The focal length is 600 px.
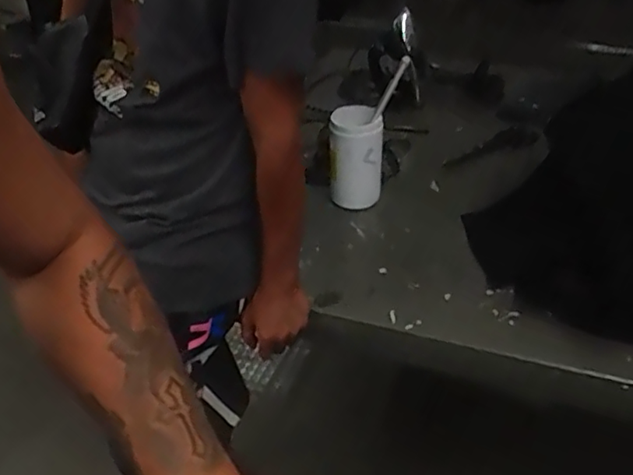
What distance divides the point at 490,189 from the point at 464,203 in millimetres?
67

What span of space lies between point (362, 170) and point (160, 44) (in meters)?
0.475

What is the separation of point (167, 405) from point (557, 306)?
2.901ft

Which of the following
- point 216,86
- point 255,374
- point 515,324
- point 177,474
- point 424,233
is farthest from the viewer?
point 255,374

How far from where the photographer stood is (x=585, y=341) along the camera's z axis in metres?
0.859

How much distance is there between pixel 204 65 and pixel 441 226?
54.5 cm

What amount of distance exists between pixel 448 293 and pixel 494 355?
0.461ft

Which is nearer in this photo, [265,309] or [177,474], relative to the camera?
[177,474]

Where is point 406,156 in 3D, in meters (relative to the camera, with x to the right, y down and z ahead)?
(0.189, -0.170, 1.259)

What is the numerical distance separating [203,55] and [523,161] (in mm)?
609

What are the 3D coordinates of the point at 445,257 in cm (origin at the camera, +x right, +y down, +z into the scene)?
(21.6, 3.3, 99.6)

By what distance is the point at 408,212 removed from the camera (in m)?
1.108

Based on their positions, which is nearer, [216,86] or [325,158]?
[216,86]

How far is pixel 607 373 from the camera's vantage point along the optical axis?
2.628ft

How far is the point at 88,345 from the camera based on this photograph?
0.407m

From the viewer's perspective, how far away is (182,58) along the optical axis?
708 millimetres

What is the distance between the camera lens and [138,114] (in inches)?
30.87

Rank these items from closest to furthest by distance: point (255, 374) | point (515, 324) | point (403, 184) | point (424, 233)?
point (515, 324) < point (424, 233) < point (403, 184) < point (255, 374)

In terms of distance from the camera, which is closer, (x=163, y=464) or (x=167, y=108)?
(x=163, y=464)

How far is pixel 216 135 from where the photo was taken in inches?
28.68

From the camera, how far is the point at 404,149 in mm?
1290

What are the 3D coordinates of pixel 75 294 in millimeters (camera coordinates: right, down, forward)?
(-165, 39, 413)

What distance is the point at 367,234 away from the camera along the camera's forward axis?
1.072 meters
